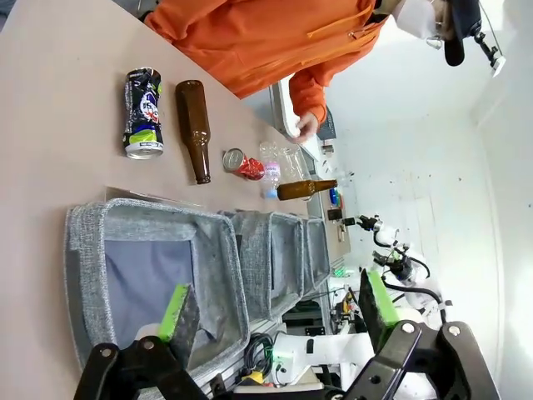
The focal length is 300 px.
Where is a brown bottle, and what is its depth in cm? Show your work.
Pixel: (195, 129)
Edge pixels: (180, 134), (209, 130)
Size in the image = sqrt((209 - 180)**2 + (134 - 130)**2) = 29 px
Actual size ~ 5.4 cm
Distance = focal length * actual size / size in the image = 300 * 5.4 / 29 = 55.9 cm
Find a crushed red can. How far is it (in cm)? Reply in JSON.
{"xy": [236, 162], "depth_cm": 66.5}
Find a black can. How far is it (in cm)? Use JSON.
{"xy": [143, 137], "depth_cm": 38.7}
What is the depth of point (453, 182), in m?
3.228
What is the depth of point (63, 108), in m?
0.301
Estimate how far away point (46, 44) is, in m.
0.267
